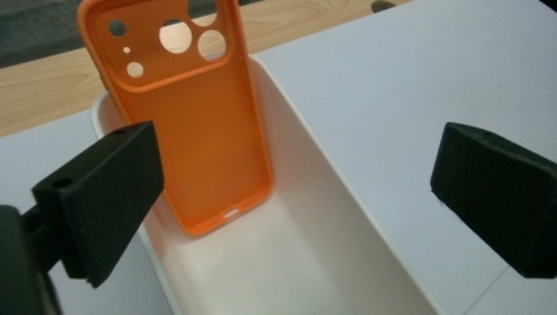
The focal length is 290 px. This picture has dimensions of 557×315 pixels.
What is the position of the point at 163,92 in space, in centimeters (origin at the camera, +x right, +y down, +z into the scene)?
(-6.2, -3.5, 15.4)

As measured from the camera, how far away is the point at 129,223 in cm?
7.6

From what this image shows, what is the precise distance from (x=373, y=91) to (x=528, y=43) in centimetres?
28.0

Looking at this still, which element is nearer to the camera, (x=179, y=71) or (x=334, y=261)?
(x=179, y=71)

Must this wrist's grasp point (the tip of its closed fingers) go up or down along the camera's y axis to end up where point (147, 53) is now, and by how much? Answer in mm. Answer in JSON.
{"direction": "up", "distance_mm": 48}

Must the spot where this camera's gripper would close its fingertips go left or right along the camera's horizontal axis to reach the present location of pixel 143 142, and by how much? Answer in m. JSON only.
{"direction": "left", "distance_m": 0.044}

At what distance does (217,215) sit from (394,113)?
0.207 metres

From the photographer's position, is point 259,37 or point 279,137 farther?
point 259,37

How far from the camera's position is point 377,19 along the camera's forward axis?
369 millimetres

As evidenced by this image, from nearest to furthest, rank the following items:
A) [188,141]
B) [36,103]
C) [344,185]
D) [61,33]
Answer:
[344,185] < [188,141] < [36,103] < [61,33]

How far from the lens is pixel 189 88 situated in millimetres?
160

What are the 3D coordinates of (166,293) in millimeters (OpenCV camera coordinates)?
(-42, 51, 106)

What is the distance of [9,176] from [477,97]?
453mm

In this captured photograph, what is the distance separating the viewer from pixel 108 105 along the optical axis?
14.4 cm

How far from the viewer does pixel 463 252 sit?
0.236 metres

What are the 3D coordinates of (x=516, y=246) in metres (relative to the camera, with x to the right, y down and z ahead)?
(0.055, 0.020, 0.065)

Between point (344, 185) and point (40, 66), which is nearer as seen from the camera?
point (344, 185)

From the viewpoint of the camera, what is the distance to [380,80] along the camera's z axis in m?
0.317

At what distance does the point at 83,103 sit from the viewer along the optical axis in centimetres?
26.8

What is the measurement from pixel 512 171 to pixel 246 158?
0.157 metres

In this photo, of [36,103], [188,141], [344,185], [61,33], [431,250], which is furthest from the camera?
[61,33]

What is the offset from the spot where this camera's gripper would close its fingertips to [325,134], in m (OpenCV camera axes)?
(0.039, -0.017, 0.162)

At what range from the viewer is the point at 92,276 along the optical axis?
0.205ft

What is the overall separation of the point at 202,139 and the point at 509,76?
0.394 meters

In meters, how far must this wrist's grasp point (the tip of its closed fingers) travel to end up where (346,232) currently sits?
0.078

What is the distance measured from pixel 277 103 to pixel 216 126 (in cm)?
4.2

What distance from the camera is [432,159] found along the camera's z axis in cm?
27.7
